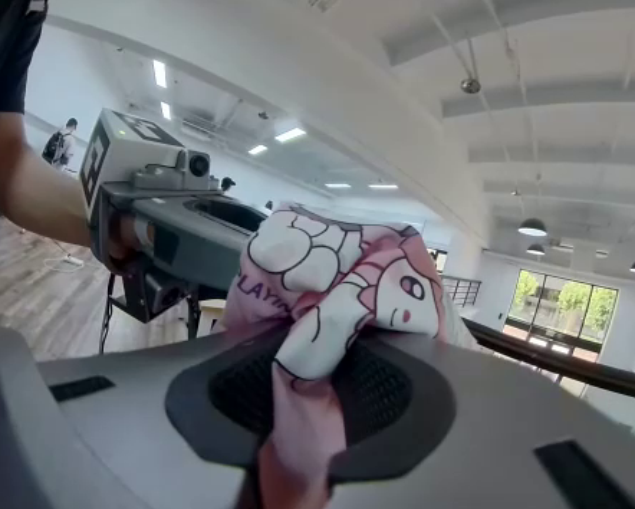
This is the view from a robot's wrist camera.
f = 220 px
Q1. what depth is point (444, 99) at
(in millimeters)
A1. It's roughly 2598 millimeters from the lens.

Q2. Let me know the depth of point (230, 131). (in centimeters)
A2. I'd estimate 560.3 centimeters.

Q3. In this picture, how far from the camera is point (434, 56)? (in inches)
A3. Estimated at 71.4 inches.

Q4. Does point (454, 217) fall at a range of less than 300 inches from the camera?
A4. yep

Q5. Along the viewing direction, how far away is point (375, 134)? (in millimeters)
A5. It's about 2450 millimeters away.

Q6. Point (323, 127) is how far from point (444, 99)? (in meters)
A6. Looks like 2.347 meters.

